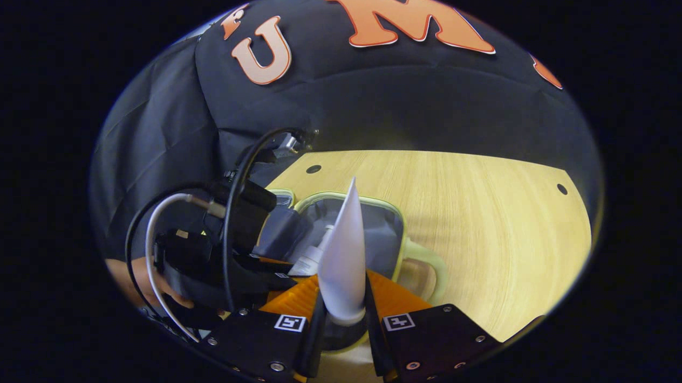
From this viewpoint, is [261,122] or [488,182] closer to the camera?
[488,182]

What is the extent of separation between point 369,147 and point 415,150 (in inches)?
5.84

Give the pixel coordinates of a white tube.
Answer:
[343,256]

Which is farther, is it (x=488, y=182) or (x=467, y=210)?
(x=488, y=182)

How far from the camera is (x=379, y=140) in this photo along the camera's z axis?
0.502 meters

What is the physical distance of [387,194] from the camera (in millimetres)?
386

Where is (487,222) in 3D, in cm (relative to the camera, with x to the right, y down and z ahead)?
(28.7, 6.6, 24.2)

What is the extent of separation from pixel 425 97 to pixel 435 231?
0.348m

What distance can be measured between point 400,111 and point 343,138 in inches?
8.50

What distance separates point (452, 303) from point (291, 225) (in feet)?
0.975

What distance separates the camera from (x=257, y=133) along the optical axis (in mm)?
626

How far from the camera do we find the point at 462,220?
0.270 meters

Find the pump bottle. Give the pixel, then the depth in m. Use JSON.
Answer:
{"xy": [311, 262], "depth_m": 0.230}

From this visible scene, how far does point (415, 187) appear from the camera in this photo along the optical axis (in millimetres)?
379

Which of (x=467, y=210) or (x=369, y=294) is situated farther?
(x=467, y=210)

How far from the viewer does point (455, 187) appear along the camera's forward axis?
0.343 meters

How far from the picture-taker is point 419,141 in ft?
1.467

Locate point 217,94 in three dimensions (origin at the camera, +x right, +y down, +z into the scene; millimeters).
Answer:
(-519, -470, 466)

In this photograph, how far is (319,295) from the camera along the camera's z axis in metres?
0.098
